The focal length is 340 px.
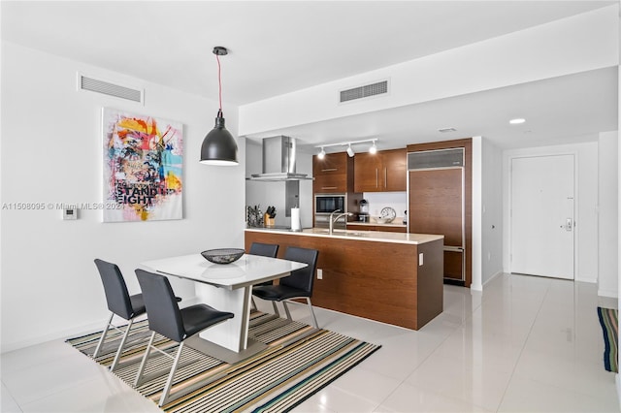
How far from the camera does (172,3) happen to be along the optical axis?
7.91 ft

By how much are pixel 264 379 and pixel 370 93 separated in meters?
2.85

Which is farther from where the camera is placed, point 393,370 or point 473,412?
point 393,370

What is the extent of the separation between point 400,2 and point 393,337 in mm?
2854

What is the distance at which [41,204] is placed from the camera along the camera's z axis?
10.4 feet

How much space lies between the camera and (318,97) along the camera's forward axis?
4031mm

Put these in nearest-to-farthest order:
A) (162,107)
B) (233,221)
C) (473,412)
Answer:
(473,412) < (162,107) < (233,221)

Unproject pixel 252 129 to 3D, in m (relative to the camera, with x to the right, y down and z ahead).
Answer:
(-0.81, -1.08, 4.84)

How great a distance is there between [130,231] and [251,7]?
2692 mm

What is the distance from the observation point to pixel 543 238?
6004mm

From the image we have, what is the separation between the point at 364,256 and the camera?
12.7 feet

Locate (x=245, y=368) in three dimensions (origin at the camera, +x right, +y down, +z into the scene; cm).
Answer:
(-51, 128, 270)

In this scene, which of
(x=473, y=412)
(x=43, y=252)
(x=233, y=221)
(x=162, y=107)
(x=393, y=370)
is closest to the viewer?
(x=473, y=412)

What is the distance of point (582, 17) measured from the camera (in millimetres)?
2518

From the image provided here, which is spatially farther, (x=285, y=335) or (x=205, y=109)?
(x=205, y=109)

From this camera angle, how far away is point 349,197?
6.80 m

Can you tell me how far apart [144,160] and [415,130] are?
11.2 feet

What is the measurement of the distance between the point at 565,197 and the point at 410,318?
417 cm

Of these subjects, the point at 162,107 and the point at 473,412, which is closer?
the point at 473,412

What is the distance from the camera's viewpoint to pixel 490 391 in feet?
7.85

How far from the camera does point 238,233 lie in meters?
5.04

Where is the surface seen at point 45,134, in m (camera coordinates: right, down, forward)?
(-2.46, -0.67, 3.20)

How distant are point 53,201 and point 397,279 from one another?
11.4ft
